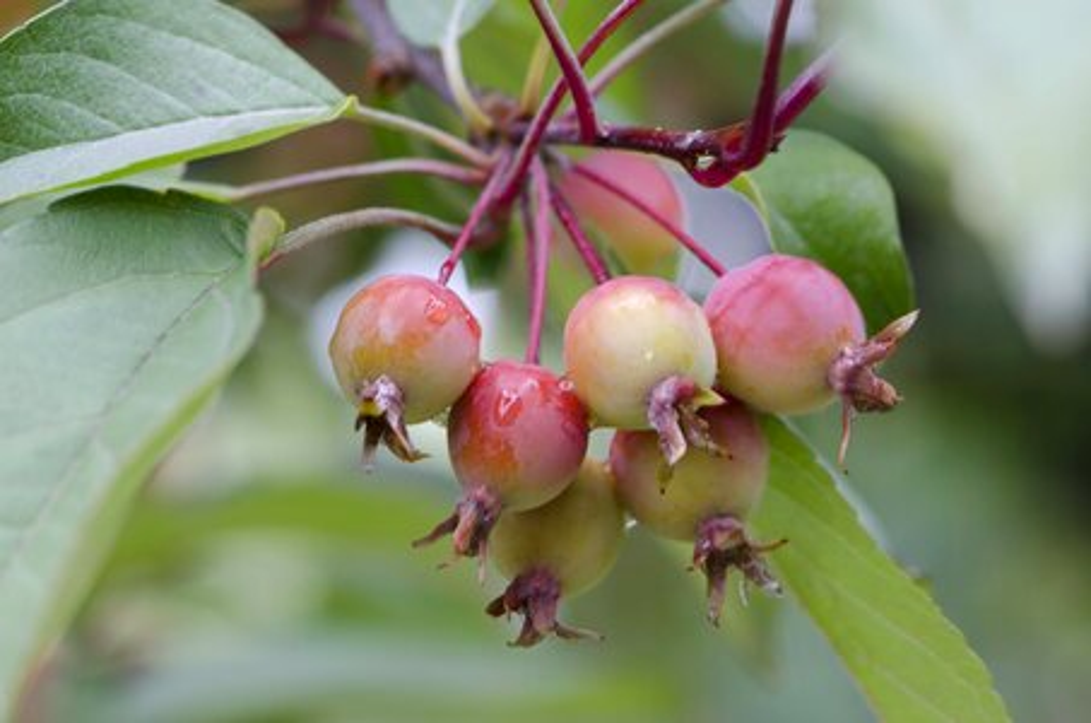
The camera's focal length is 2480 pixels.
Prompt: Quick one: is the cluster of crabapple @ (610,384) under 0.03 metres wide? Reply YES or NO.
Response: NO

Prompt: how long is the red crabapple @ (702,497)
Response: Best guess, 0.017 metres.

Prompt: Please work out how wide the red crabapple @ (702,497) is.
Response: 0.012 metres or so.

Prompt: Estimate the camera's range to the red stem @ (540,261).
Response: It's roughly 0.227 metres from the lens.

